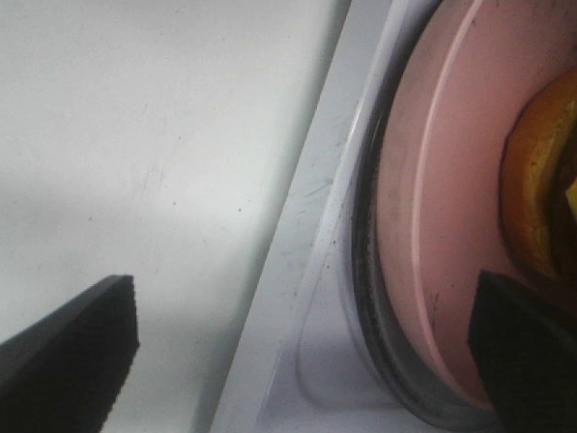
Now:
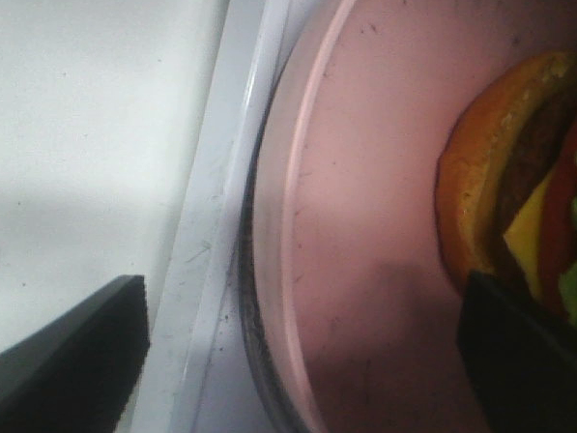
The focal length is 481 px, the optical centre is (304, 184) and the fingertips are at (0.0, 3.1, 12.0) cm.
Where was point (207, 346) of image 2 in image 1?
[321, 260]
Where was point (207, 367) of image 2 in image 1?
[318, 278]
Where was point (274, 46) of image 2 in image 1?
[395, 31]
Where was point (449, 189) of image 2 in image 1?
[517, 160]
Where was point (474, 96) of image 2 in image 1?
[540, 87]
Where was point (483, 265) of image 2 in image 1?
[540, 222]
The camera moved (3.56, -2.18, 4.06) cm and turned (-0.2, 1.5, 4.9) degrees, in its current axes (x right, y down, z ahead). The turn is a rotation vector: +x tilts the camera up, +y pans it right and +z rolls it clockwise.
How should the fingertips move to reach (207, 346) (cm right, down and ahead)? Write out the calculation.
Match in image 1: (321, 260)
Lens distortion: small
Corrected for the turn = (321, 260) rotated by (0.2, -1.5, -4.9) degrees = (315, 257)
Shift in x = 315 - 207 = 108 px
Pixels from centre = 315 - 304 = 11 px
Depth = (focal length * move right - pixels from centre * move ahead) / shift = (481 * 3.56 - 11 * 4.06) / 108 = (1712.36 - 44.66) / 108 = 1667.7 / 108 = 15.4 cm
Right of the camera = (x - centre x) * depth / focal length = (207 - 304) * 15.4 / 481 = -3.1 cm
Down from the camera = (y - centre y) * depth / focal length = (346 - 184) * 15.4 / 481 = 5.2 cm
Offset = (right, down, depth) - fingertips = (-3.1, 5.2, 15.4) - (0.0, 3.1, 12.0) = (-3.1, 2.1, 3.4) cm
Would the fingertips close on that exact spot? no
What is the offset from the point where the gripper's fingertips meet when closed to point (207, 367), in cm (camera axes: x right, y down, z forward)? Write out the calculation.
Match in image 1: (318, 278)
Lens distortion: small
Corrected for the turn = (318, 278) rotated by (0.2, -1.5, -4.9) degrees = (313, 275)
Shift in x = 313 - 207 = 106 px
Pixels from centre = 313 - 304 = 9 px
Depth = (focal length * move right - pixels from centre * move ahead) / shift = (481 * 3.56 - 9 * 4.06) / 106 = (1712.36 - 36.54) / 106 = 1675.82 / 106 = 15.8 cm
Right of the camera = (x - centre x) * depth / focal length = (207 - 304) * 15.8 / 481 = -3.2 cm
Down from the camera = (y - centre y) * depth / focal length = (367 - 184) * 15.8 / 481 = 6.0 cm
Offset = (right, down, depth) - fingertips = (-3.2, 6.0, 15.8) - (0.0, 3.1, 12.0) = (-3.2, 2.9, 3.8) cm
Would the fingertips close on that exact spot? no
